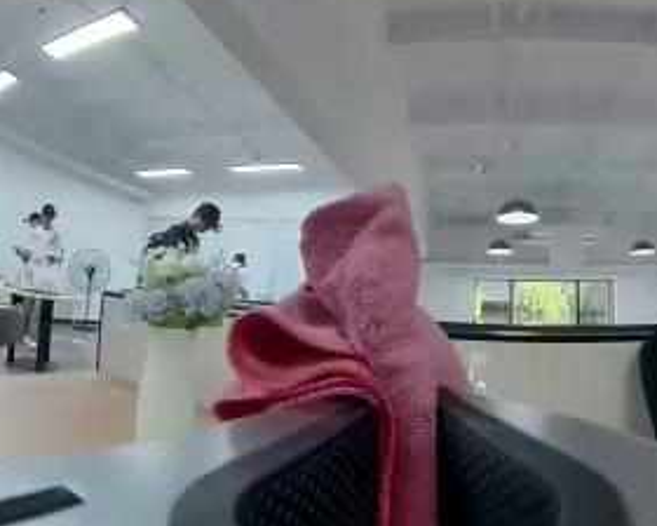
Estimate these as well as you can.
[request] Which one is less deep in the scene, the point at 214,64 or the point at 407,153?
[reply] point at 214,64
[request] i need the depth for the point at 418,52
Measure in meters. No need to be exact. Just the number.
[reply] 3.1
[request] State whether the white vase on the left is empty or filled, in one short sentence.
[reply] The white vase is filled with flowers.
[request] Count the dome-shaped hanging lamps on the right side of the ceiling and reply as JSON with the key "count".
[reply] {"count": 3}
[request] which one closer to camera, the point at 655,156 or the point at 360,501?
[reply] point at 360,501
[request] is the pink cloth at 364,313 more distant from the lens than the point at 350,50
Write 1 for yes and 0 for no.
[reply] 0
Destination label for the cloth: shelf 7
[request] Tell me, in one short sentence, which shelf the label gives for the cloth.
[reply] The label gives shelf 7 for the cloth.
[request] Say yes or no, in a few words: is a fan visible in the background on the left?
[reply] Yes, a fan is visible.
